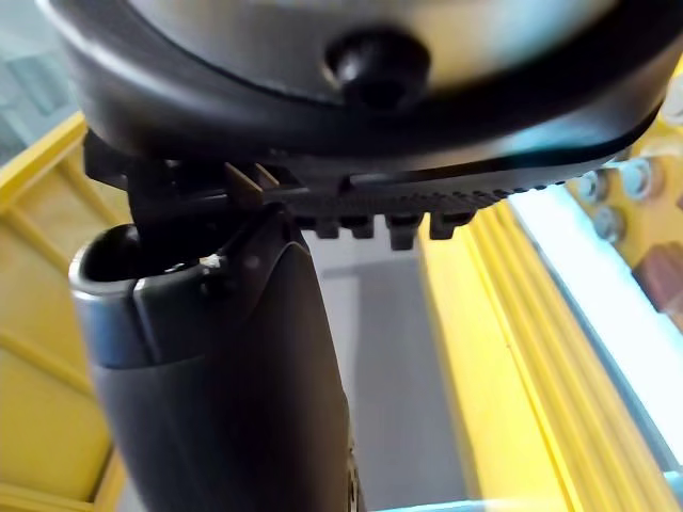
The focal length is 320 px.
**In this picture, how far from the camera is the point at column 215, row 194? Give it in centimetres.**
6.3 centimetres

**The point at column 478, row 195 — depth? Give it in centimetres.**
7.7 centimetres

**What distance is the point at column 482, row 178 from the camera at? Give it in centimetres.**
6.7 centimetres

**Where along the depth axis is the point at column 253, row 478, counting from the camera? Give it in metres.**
0.064 metres

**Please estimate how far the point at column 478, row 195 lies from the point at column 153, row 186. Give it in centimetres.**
7.2 centimetres

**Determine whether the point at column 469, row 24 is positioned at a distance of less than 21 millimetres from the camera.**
no

